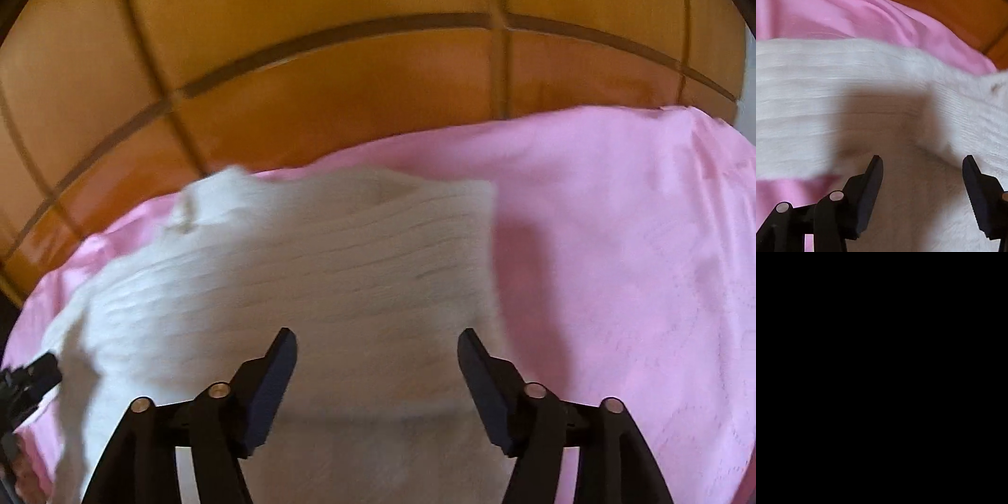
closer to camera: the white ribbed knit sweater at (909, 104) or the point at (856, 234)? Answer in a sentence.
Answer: The point at (856, 234) sits closer.
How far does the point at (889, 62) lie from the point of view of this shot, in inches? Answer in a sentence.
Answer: It's roughly 7.7 inches from the lens.
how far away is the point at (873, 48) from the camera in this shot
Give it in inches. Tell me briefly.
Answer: Roughly 7.6 inches.
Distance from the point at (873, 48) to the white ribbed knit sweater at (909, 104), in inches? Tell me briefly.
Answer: Just about 2.8 inches.
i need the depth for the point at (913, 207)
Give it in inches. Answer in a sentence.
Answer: It's roughly 5.7 inches from the lens.
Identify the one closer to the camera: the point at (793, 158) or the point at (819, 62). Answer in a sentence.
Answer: I'd say the point at (793, 158).
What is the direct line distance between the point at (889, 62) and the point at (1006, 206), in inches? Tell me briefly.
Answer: Somewhere around 6.8 inches.
